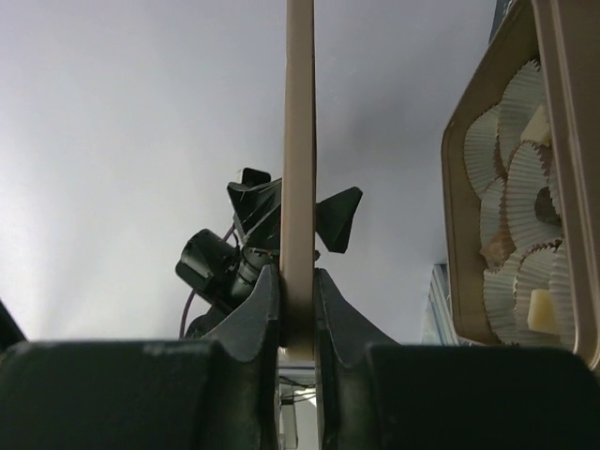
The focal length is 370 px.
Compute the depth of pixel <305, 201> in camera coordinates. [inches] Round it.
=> 5 in
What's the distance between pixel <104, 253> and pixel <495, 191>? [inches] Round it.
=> 26 in
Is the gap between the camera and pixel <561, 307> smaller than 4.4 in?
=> nope
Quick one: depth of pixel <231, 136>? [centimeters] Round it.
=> 53 cm
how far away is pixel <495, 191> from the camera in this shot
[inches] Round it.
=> 12 in
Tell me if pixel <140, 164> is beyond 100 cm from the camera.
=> nope
